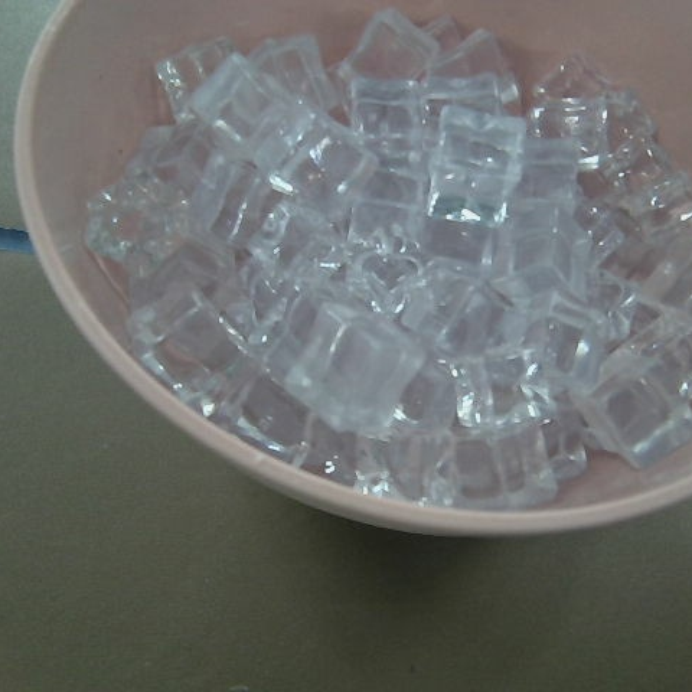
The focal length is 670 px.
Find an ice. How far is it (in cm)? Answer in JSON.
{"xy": [476, 165], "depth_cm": 19.4}
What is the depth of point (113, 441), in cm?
21.6
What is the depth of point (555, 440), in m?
0.17
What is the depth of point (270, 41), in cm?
21.2
